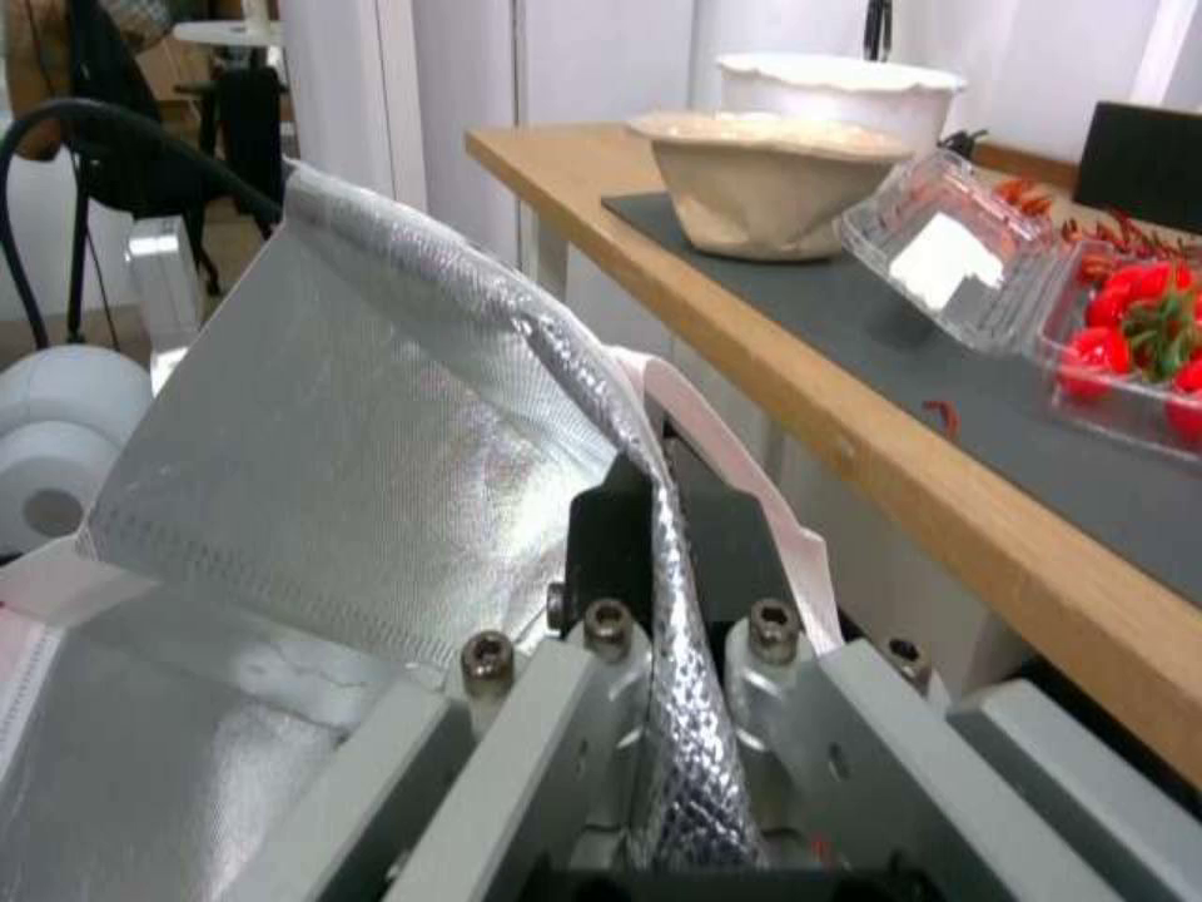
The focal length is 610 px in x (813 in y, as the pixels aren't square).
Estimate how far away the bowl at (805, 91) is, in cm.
50.0
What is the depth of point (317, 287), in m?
0.168
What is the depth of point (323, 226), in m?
0.156
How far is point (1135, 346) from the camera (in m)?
0.290
